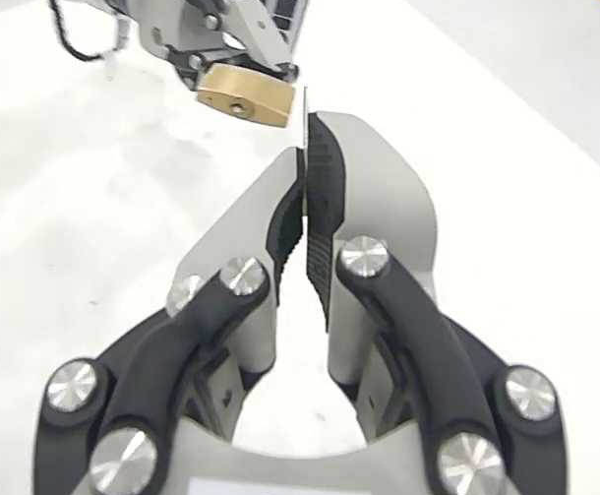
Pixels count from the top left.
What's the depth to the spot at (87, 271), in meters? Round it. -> 0.42 meters
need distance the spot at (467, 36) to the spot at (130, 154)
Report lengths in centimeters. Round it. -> 152 centimeters
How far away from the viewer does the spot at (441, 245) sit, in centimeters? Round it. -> 44 centimeters
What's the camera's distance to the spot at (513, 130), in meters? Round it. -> 0.49 meters
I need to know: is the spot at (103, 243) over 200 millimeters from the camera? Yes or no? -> yes
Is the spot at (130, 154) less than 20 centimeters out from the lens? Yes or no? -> no
